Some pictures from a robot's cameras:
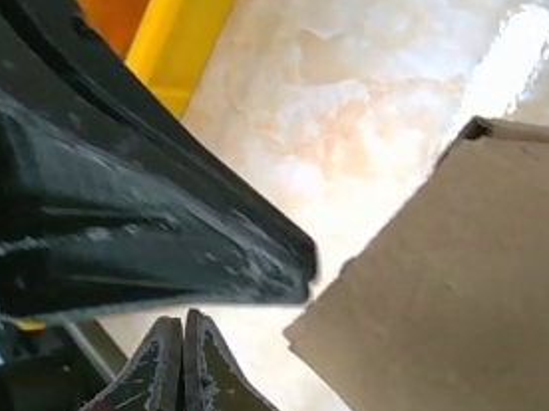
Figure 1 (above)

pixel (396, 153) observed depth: 384 mm.
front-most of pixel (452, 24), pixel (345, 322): Pixel (345, 322).
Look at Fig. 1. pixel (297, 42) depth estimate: 422 mm.
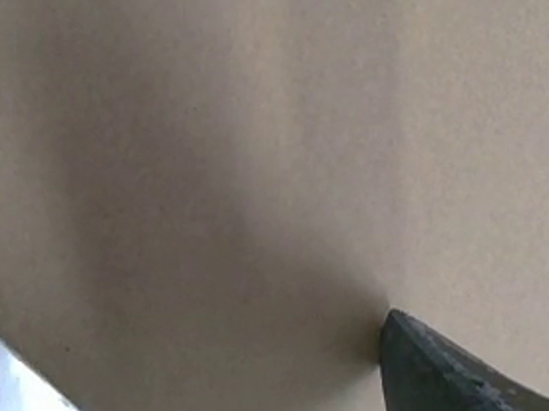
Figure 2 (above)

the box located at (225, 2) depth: 141 mm.
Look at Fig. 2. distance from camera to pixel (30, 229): 129 mm.
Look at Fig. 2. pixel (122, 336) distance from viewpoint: 139 mm.
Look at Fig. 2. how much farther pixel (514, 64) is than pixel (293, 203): 27 mm.
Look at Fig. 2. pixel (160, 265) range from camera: 140 mm.
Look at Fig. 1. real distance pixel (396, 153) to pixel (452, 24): 64 mm.
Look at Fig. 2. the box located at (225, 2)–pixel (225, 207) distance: 37 mm.
